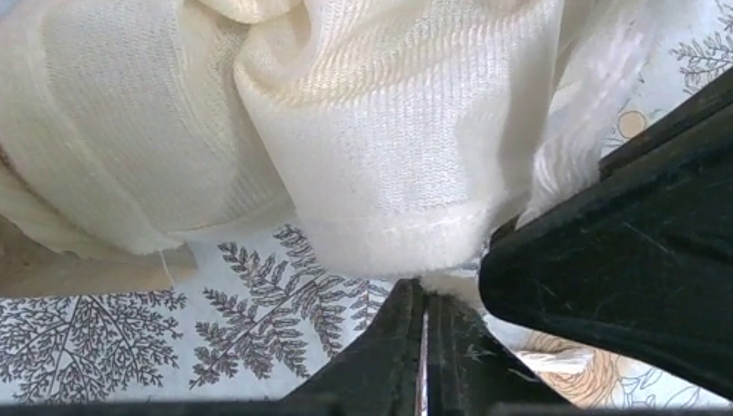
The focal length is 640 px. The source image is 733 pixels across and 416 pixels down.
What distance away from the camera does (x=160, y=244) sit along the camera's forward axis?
5.32 inches

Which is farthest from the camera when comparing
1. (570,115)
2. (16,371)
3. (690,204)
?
(16,371)

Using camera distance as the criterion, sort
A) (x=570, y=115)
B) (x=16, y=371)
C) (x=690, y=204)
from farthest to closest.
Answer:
1. (x=16, y=371)
2. (x=570, y=115)
3. (x=690, y=204)

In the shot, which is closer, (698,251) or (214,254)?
(698,251)

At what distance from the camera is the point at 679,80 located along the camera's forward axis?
25.0 centimetres

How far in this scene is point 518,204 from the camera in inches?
4.23

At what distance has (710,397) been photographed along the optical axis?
0.24 m

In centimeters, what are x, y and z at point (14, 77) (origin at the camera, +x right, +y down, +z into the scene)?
(-5.1, -1.9, 10.0)

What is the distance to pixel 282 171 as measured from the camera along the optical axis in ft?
0.35

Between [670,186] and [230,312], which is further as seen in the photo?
[230,312]

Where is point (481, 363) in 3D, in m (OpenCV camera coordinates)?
(0.017, 0.022, 0.089)

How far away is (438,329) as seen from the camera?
0.11 meters

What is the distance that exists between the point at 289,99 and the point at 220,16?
1.8 cm

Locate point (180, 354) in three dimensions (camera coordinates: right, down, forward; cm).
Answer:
(-6.3, 5.0, 22.6)

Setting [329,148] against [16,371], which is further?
[16,371]

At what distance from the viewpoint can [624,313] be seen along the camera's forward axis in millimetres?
96

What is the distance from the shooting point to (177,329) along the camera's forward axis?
0.23 meters

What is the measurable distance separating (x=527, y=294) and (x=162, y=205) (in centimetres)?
6.7

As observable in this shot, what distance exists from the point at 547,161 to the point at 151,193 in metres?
0.07

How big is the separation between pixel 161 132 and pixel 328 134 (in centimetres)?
2.7

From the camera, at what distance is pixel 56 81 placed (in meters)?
0.10

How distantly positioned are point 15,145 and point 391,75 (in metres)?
0.06

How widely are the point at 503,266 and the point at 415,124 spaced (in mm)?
27
